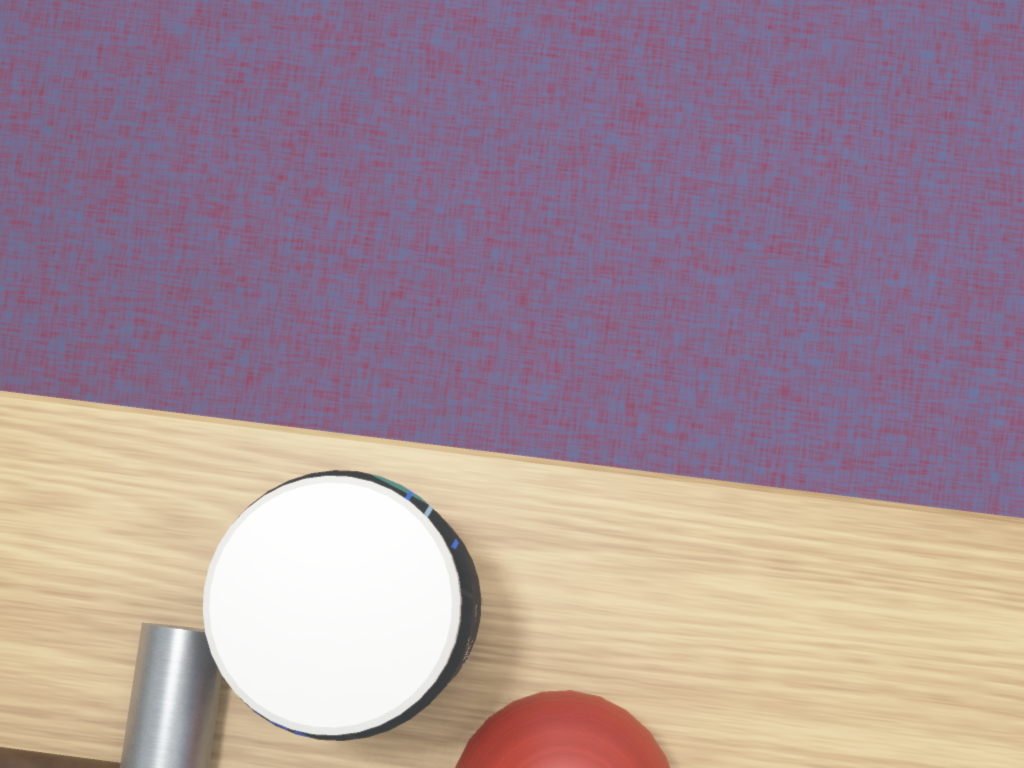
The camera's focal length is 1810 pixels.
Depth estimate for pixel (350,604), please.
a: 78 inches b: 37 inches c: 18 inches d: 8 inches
c
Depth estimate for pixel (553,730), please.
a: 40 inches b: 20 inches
b
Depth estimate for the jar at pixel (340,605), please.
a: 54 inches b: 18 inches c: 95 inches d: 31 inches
b
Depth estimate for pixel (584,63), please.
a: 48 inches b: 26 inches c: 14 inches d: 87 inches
a
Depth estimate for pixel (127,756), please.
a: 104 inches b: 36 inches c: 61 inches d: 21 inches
d
